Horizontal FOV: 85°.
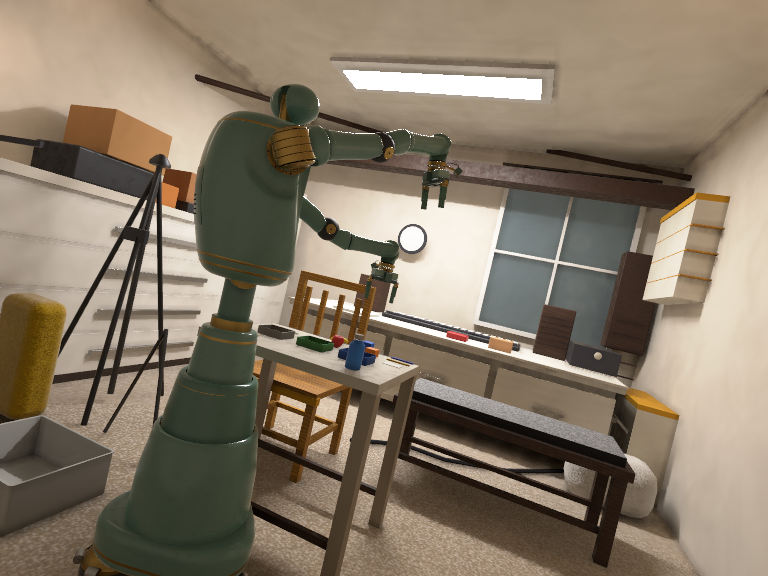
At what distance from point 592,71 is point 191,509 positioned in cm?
339.6

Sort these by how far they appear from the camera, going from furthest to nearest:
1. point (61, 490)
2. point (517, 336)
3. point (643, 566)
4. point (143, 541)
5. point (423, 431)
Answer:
point (517, 336) → point (423, 431) → point (643, 566) → point (61, 490) → point (143, 541)

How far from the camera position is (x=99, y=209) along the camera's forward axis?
2655mm

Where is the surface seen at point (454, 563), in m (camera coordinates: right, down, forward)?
(0.300, 1.174, 1.775)

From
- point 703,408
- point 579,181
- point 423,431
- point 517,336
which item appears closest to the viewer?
point 703,408

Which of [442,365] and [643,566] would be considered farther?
[442,365]

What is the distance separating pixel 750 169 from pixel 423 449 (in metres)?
2.812

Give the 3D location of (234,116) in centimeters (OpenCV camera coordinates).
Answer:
(-41.6, -47.7, 115.8)

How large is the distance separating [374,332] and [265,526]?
1.981 metres

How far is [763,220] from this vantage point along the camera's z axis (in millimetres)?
2336

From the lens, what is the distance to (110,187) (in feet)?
9.171

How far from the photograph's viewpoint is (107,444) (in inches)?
81.90

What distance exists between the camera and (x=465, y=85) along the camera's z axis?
10.993ft

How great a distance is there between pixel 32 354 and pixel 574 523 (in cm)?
283.6

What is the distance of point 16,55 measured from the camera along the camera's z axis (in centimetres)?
262.1

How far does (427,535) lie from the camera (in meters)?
1.933

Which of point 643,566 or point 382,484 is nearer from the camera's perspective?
point 382,484

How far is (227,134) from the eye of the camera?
1.136 meters

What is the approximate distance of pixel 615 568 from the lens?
2016 millimetres

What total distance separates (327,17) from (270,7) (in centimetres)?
43.1

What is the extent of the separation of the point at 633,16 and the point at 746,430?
2.254m

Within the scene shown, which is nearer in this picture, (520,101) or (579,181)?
(520,101)

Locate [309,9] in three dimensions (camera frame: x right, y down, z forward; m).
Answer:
(-0.526, -1.965, 2.940)
